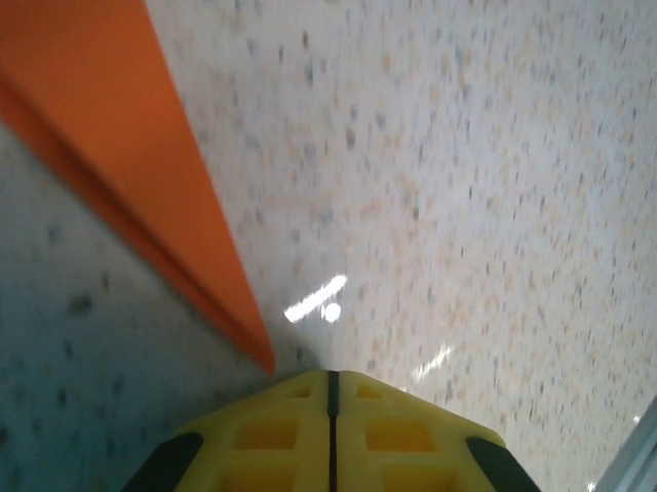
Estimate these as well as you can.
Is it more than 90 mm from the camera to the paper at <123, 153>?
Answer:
no
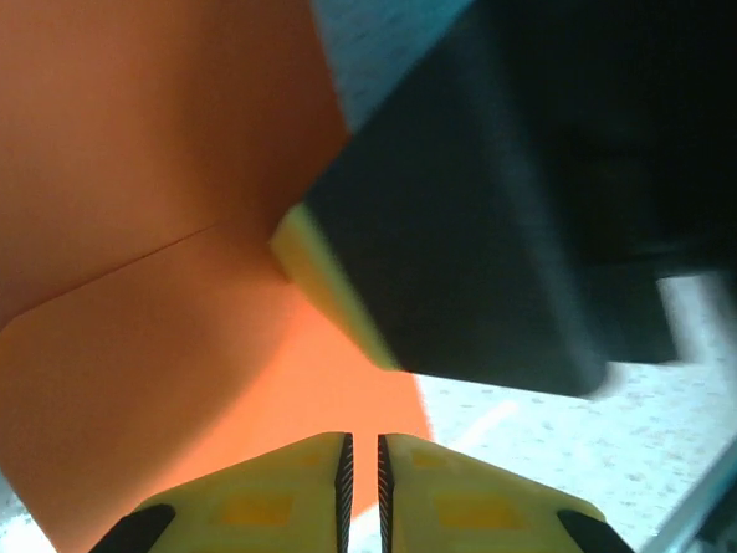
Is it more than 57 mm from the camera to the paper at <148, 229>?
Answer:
yes
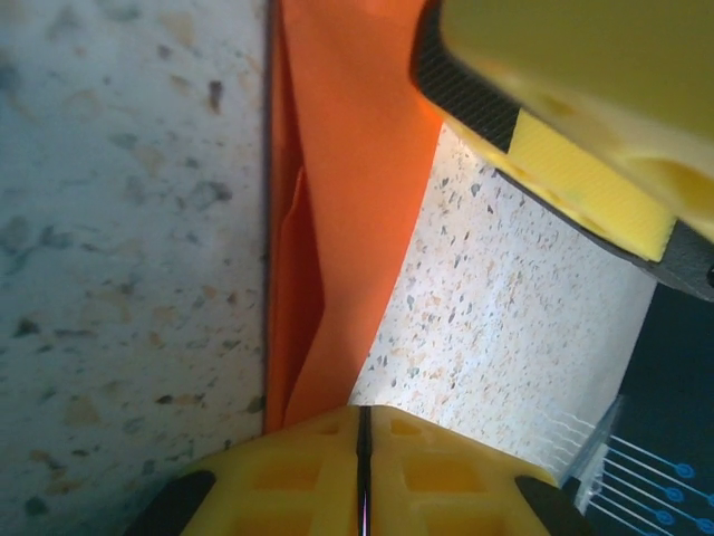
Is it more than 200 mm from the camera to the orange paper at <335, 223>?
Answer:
no
